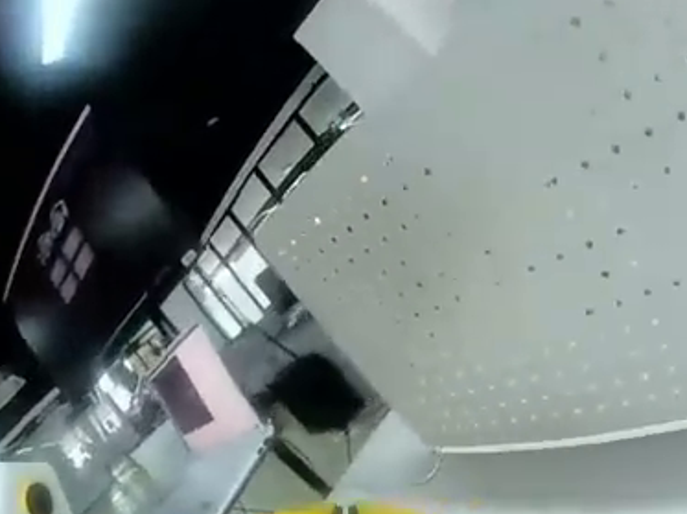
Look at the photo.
depth check: the spot at pixel (94, 413) vs the spot at pixel (223, 402), which is farther
=> the spot at pixel (94, 413)
What's the distance from my viewpoint to the spot at pixel (135, 391)? Round it.
=> Maybe 4.4 m.
distance from camera to the spot at pixel (310, 146)? Round it.
=> It's roughly 4.2 m from the lens.
Going by depth from the camera, is the spot at pixel (290, 387) the nearer one relative to the spot at pixel (89, 198)?
=> no
Work out how far the spot at pixel (290, 387) is from the spot at pixel (135, 391). Round it.
=> It comes to 3.1 m.
Next, the distance between the spot at pixel (94, 413) and the spot at pixel (223, 402). Round it.
=> Around 5.8 m, point to point.
